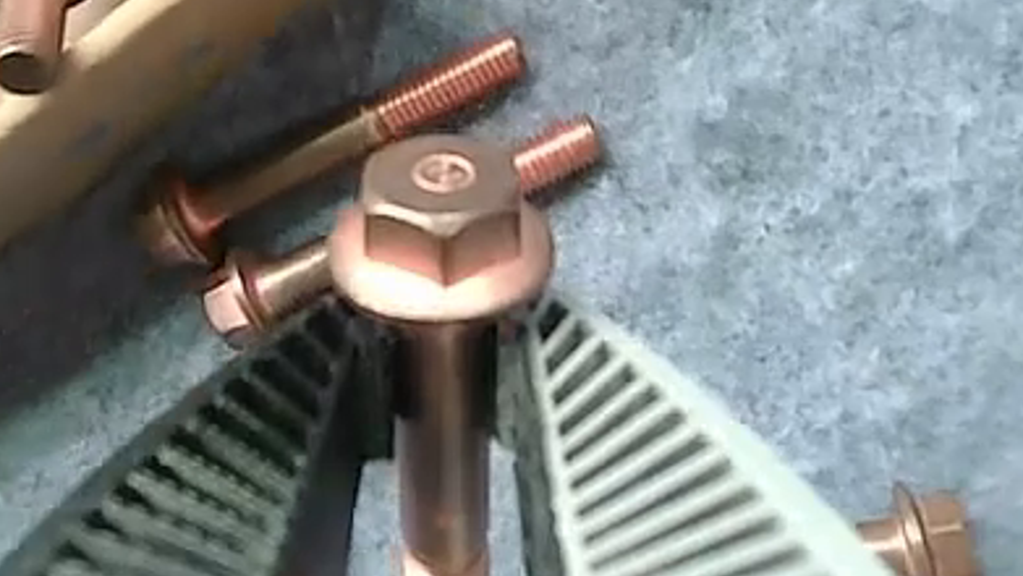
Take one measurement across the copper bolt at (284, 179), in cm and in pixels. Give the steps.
Real size ≈ 7.2 cm
Edges: (145, 240), (520, 78)
Apparent size = √((520 - 145)² + (240 - 78)²) = 408 px
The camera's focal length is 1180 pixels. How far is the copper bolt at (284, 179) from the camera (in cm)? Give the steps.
Distance = focal length × real size / apparent size = 1180 × 7.2 / 408 = 20.8 cm
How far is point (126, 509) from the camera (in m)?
0.090
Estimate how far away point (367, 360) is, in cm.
11.6
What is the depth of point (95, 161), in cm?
21.3
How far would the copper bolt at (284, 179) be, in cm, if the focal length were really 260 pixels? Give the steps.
Distance = focal length × real size / apparent size = 260 × 7.2 / 408 = 4.6 cm
